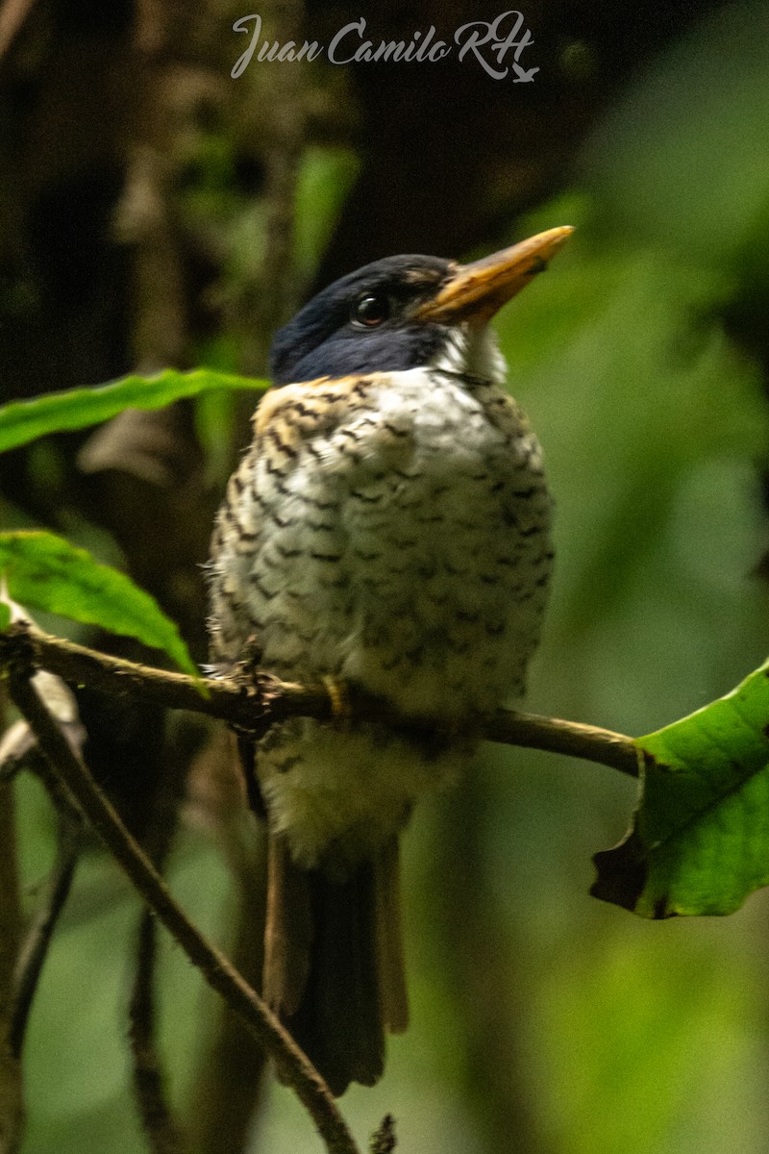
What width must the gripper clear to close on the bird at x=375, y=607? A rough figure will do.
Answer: My estimate is 8 cm.
